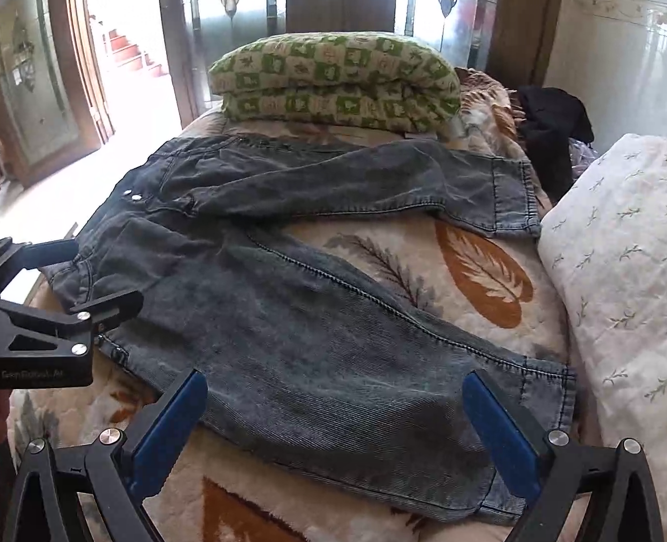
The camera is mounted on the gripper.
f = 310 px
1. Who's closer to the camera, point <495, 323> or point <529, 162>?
Point <495, 323>.
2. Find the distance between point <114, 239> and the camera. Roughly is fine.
299 millimetres.
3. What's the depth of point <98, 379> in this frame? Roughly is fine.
222 millimetres.
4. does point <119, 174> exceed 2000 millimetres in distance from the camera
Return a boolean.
False
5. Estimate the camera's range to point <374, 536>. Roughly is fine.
167 millimetres.
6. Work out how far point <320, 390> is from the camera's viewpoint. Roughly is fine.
220 millimetres.
